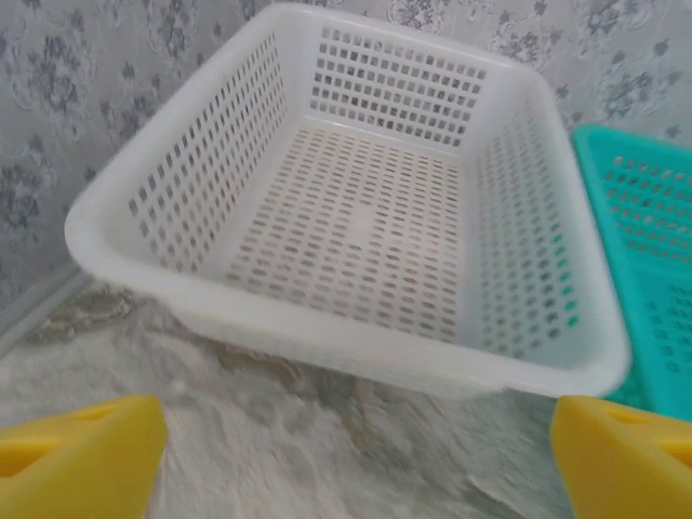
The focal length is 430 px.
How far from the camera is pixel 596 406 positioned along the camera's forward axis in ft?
0.270

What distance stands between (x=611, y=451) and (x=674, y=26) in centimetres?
45.8

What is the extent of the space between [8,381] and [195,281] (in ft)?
0.503

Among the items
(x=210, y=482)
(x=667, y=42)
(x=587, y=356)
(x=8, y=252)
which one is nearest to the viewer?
(x=587, y=356)

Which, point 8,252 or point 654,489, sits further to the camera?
point 8,252

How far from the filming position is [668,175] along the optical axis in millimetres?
372

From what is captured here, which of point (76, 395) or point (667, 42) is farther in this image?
point (667, 42)

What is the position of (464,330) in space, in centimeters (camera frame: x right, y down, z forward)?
(8.1, 5.1, 30.5)

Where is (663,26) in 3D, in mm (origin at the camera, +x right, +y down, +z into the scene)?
(281, -210, 378)

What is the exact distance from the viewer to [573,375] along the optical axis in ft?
0.592

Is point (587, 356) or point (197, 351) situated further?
point (197, 351)

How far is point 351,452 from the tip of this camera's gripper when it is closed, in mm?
170

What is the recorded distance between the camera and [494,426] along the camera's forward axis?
0.270 m

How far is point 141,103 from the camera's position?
354mm

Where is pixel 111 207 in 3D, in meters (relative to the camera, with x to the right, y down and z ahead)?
(-0.113, -0.025, 0.200)

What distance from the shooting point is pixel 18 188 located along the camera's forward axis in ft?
0.933

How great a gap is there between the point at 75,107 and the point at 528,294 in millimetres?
335

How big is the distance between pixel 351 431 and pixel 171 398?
108mm

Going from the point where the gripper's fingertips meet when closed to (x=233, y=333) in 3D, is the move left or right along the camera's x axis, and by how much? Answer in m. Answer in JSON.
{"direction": "left", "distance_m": 0.068}

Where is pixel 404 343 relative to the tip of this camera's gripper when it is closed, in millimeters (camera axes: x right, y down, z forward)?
(21, -1, 82)

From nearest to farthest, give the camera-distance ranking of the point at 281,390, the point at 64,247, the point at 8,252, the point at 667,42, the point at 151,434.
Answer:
the point at 151,434, the point at 281,390, the point at 8,252, the point at 64,247, the point at 667,42

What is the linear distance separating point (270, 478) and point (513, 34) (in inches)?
17.85

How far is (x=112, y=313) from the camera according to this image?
0.901 ft

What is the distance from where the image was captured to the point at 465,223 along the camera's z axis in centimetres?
38.7

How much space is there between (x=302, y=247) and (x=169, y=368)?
0.424 feet

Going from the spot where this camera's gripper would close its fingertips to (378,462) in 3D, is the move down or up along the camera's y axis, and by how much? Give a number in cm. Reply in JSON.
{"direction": "down", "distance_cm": 8.2}

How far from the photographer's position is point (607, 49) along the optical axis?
40.5 centimetres
